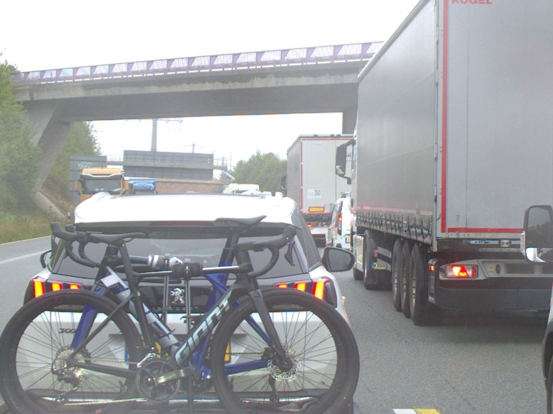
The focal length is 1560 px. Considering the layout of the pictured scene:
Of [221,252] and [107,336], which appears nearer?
[221,252]

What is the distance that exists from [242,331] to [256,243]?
42 centimetres

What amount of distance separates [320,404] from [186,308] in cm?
86

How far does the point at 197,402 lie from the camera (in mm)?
6943

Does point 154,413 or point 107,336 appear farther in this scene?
point 107,336

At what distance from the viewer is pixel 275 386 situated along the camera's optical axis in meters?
7.46

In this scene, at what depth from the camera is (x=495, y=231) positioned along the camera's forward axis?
16.6m

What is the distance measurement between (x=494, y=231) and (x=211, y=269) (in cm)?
995

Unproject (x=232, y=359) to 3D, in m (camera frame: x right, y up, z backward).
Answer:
(-0.20, -0.68, -7.03)

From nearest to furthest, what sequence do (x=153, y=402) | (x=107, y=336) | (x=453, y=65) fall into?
(x=153, y=402), (x=107, y=336), (x=453, y=65)

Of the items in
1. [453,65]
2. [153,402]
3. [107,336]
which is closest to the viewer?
[153,402]

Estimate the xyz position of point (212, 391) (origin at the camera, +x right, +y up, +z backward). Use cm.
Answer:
(-29, -83, -704)

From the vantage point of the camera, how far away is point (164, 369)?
23.5 ft

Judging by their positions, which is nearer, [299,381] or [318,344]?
[299,381]

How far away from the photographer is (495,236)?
16681 millimetres

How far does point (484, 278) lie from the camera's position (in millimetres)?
16770

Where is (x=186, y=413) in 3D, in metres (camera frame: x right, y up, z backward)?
(-0.41, -0.95, -7.20)

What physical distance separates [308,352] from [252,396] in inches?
13.8

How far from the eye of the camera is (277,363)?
23.2ft

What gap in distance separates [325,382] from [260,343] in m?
0.36

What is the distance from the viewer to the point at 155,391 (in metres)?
6.95

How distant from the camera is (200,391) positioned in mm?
6996

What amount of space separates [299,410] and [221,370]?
39cm
